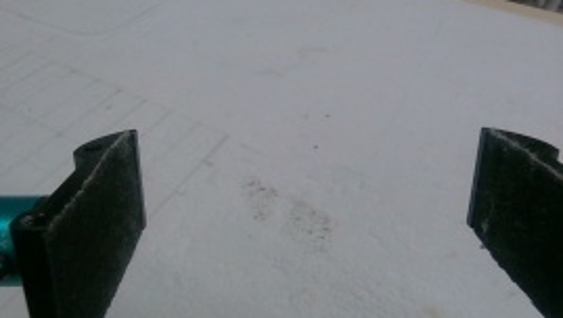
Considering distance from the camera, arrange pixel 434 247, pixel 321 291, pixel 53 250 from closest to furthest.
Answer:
pixel 53 250 < pixel 321 291 < pixel 434 247

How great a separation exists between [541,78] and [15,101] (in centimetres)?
34.1

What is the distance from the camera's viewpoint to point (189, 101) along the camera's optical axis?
0.886 ft

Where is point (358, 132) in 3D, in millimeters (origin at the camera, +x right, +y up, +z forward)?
(44, 15, 262)

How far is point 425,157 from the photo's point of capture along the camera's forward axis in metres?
0.251

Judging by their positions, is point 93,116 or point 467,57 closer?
point 93,116

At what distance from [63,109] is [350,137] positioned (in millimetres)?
165

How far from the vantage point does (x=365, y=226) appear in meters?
0.213

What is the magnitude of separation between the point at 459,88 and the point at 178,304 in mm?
224

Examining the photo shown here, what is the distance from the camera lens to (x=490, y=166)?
98mm

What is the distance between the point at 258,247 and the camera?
20.0cm

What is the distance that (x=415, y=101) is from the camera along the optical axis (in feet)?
0.942

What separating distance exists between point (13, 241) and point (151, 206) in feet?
0.502

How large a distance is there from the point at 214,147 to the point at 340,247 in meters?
0.086

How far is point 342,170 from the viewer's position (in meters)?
0.239

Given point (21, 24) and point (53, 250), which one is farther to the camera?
point (21, 24)

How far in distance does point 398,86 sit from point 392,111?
2.9 centimetres

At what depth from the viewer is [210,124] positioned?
0.257 meters

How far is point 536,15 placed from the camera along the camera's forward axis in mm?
399

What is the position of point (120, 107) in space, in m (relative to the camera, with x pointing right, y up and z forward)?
(-0.094, 0.030, 0.261)

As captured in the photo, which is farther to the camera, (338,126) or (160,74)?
(160,74)

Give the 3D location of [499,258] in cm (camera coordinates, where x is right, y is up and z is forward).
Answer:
(4.5, -2.0, 9.6)

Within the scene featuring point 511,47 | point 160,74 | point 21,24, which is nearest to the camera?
point 160,74
